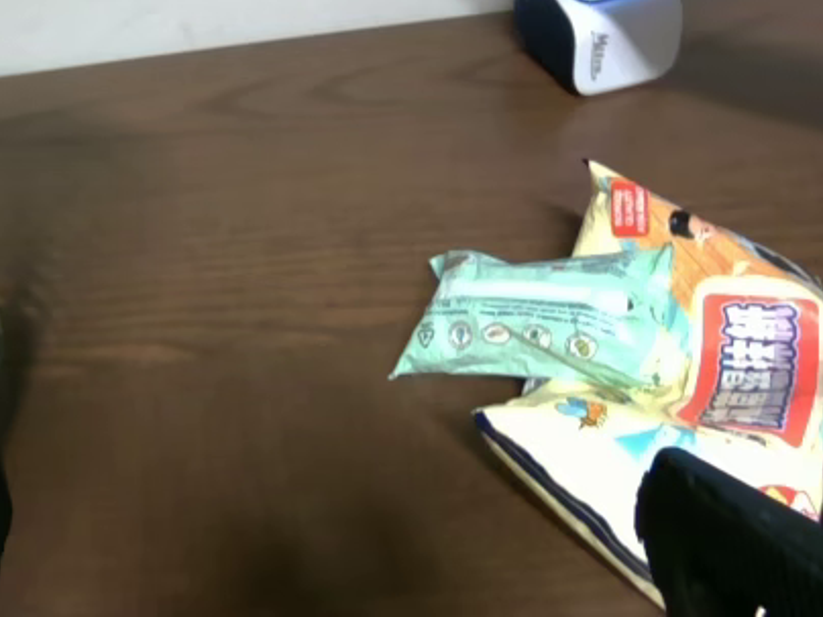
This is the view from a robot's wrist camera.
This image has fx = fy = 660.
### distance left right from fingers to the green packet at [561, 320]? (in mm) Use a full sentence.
The horizontal offset in the image from the tool tip to the green packet at [561, 320] is 104 mm to the right.

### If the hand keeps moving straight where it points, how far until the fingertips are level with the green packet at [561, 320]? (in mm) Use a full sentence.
Measured along the approach axis, the fingertips are short of the green packet at [561, 320] by 171 mm.

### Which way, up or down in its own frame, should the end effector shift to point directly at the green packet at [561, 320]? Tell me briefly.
It's down.

